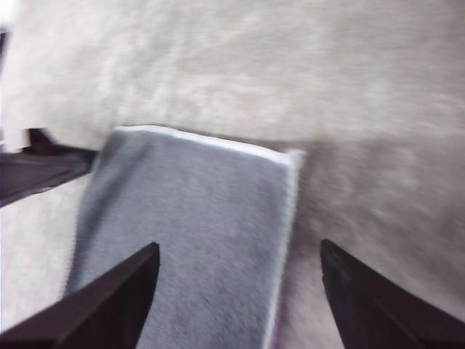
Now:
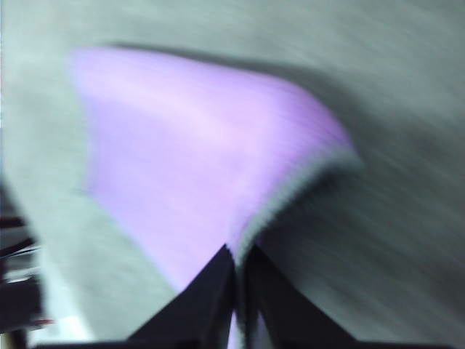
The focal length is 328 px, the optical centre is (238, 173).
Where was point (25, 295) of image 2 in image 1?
out of view
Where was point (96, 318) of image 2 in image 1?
out of view
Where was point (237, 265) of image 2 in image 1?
on the gripper
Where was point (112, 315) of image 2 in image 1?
out of view
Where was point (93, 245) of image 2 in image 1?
out of view
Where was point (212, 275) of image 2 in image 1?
on the gripper
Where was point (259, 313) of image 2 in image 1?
on the gripper
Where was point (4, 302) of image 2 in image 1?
out of view
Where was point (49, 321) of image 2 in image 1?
out of view
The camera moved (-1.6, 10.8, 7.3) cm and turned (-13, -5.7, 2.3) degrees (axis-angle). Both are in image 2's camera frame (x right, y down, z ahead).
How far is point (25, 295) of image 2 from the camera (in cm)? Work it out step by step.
In image 1: out of view, so can't triangulate
Depth: about 42.7 cm
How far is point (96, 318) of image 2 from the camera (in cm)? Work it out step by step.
In image 1: out of view, so can't triangulate
Depth: about 29.4 cm
